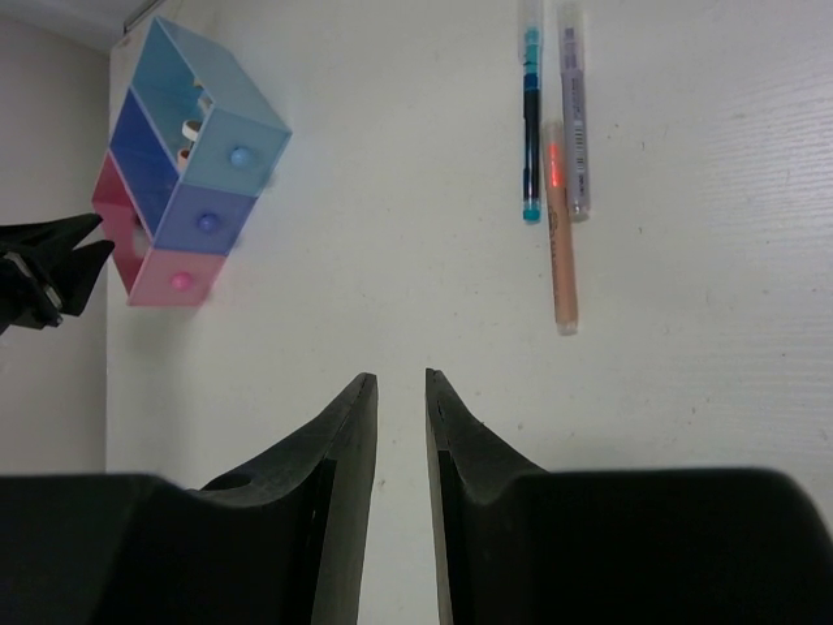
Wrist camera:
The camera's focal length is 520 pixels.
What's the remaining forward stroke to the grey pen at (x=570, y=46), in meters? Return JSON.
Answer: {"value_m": 0.214}
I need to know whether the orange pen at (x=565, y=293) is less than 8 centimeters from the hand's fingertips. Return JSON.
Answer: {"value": false}
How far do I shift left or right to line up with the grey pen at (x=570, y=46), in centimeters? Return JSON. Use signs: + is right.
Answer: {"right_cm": 9.0}
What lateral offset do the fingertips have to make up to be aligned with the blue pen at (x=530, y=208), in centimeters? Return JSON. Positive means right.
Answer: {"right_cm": 7.0}
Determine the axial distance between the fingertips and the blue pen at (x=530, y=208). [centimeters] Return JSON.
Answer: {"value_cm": 15.6}
